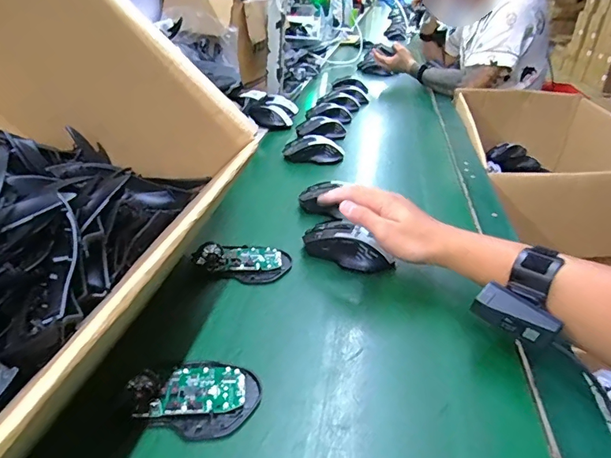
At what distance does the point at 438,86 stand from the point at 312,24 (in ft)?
2.121

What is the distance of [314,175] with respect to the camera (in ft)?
2.649

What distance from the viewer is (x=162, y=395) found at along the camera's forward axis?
35.5 cm

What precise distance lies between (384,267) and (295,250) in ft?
0.384

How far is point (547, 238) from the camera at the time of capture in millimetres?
839

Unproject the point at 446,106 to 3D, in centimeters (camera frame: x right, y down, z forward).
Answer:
(39.1, -34.1, 123.7)

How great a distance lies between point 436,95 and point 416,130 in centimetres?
12.2

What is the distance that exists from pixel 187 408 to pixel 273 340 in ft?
0.355

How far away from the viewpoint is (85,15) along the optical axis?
533mm

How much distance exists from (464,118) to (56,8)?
0.909 metres

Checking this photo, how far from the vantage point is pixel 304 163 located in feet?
2.706

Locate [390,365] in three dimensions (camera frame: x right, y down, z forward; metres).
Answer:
(0.080, 0.129, 0.417)

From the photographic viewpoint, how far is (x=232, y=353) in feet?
1.328

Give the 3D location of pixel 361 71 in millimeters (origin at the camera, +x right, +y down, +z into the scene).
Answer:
(218, -613, 1723)

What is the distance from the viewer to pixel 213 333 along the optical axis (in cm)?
42.3

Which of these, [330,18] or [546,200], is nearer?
[546,200]

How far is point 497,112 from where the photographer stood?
1289 mm

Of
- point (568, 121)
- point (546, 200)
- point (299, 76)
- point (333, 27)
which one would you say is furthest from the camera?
point (333, 27)

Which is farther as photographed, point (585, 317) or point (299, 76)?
point (299, 76)

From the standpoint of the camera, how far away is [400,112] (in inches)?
53.85

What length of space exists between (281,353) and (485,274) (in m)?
0.222

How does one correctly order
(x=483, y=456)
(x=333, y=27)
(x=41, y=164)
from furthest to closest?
(x=333, y=27)
(x=41, y=164)
(x=483, y=456)

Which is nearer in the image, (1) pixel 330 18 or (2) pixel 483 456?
(2) pixel 483 456
